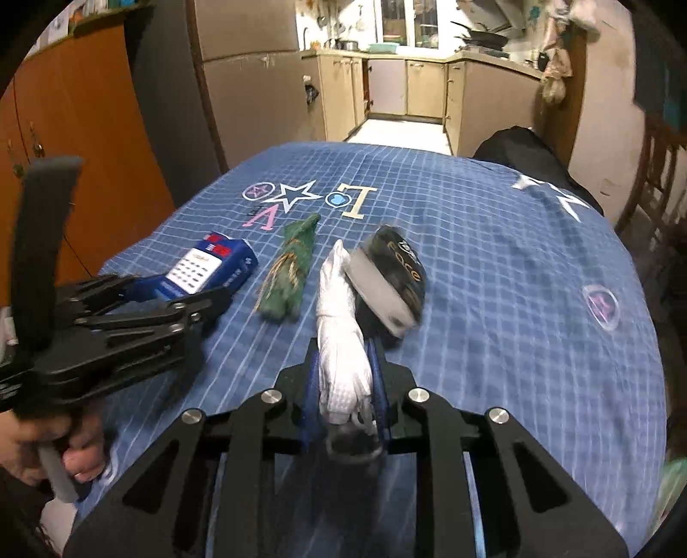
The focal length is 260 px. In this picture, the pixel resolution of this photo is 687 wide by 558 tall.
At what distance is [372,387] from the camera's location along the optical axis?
0.290 feet

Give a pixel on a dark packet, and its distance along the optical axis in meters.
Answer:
(393,279), 0.132 meters

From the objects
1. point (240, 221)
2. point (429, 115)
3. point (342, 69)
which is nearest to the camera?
point (240, 221)

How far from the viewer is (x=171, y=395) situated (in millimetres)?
132

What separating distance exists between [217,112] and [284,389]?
80.4 cm

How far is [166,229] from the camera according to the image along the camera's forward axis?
0.890 feet

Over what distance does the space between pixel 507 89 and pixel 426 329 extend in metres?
1.528

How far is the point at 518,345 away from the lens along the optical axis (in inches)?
5.47

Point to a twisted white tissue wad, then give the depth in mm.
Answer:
(344, 326), 112 mm

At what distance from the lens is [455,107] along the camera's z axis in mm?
1369

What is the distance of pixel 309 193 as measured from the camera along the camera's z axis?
11.04 inches

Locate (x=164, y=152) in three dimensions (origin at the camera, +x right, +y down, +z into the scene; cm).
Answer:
(-64.0, -46.4, 67.9)

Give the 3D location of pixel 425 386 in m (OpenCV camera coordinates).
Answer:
(0.044, 0.056, 0.132)

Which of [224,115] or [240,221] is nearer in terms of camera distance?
[240,221]

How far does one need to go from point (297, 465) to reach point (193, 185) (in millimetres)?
946

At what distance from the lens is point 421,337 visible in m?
0.153

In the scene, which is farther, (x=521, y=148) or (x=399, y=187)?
(x=521, y=148)

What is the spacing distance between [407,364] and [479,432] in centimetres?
8.2

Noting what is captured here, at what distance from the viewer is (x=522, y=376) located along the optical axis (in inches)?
4.91
